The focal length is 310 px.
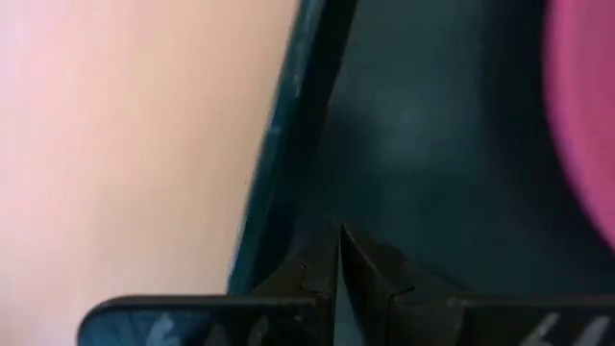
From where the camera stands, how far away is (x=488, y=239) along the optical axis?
0.149 metres

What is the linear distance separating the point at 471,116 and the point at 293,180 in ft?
0.288

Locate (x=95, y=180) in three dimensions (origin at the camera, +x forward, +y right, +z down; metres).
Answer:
(0.164, -0.114, 0.002)

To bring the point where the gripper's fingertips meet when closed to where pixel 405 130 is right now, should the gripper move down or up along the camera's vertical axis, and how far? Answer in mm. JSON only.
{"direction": "up", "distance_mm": 40}

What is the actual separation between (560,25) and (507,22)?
2.1 cm

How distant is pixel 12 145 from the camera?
164mm

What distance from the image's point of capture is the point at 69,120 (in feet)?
0.528

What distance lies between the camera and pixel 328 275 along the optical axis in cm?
6.5

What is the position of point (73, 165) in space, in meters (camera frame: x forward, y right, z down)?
(0.164, -0.126, -0.006)

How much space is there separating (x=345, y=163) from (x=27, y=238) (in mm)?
180

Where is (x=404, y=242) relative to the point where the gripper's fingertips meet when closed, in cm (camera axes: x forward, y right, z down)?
(4.1, 3.5, 1.3)

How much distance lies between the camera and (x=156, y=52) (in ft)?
0.507

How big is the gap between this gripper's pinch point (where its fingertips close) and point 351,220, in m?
0.043

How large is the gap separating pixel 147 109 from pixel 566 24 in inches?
7.50

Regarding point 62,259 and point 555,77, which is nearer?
point 555,77

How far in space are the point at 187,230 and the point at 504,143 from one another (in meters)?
0.162

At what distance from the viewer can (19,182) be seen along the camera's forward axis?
16.7cm

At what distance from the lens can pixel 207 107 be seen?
0.156 m

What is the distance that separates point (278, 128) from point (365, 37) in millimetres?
58

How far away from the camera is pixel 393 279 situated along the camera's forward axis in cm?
6.3

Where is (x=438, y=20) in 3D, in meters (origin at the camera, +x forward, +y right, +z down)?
(0.139, 0.058, -0.071)

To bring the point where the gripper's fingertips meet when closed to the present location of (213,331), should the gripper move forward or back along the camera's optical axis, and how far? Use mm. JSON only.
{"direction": "back", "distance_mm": 74}

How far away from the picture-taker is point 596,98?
13.0 cm
